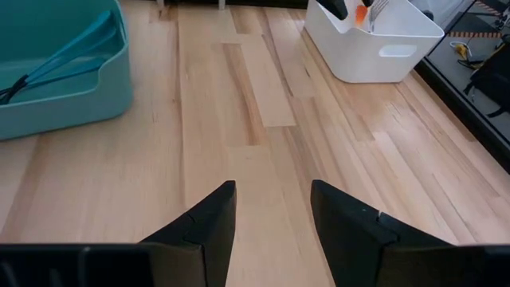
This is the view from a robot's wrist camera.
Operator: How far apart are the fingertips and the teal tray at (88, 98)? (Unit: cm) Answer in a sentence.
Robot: Distance is 21.5 centimeters.
